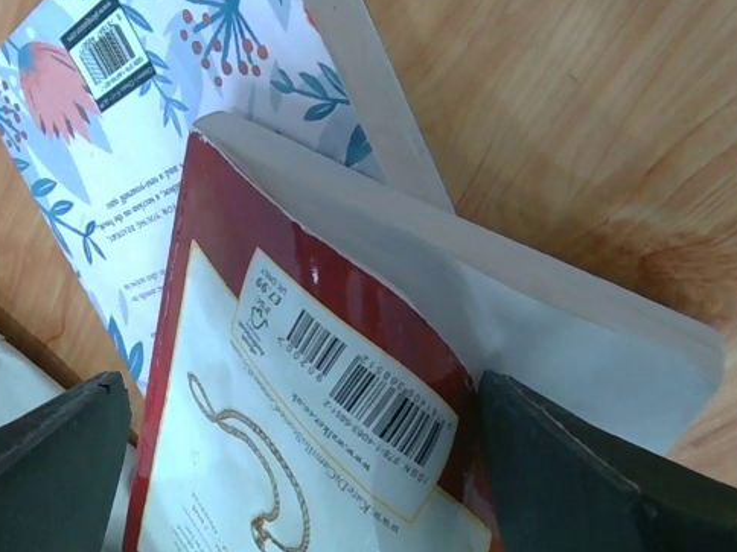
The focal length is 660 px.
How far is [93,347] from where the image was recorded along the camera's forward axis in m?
0.266

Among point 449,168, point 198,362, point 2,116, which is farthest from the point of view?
point 2,116

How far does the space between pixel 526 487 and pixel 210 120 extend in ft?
0.339

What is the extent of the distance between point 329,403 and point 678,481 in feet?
0.211

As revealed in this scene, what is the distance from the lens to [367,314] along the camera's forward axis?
12.5 centimetres

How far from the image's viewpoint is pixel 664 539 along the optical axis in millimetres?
72

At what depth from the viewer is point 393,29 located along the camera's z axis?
0.166 m

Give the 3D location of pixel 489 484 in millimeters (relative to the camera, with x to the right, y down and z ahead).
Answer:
(26, 45, 141)

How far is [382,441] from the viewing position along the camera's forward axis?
0.418ft

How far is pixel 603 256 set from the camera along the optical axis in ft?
0.545

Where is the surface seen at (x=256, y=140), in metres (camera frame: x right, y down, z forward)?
(-0.025, -0.030, 0.144)

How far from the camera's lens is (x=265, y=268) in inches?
5.23

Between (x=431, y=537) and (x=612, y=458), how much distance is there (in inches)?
2.02

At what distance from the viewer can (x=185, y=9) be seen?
0.158 m

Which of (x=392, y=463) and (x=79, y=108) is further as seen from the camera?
(x=79, y=108)

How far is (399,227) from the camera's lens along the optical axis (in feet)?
0.430

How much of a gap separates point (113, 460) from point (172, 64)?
0.100 metres

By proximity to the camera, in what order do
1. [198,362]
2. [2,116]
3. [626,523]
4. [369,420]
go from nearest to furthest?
1. [626,523]
2. [369,420]
3. [198,362]
4. [2,116]

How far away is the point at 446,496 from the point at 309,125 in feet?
0.289

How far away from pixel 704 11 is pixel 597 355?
0.072 m

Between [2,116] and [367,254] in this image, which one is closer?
[367,254]

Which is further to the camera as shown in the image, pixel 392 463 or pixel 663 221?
pixel 663 221

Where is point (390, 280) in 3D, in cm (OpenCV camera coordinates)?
(0.4, 0.1, 13.5)
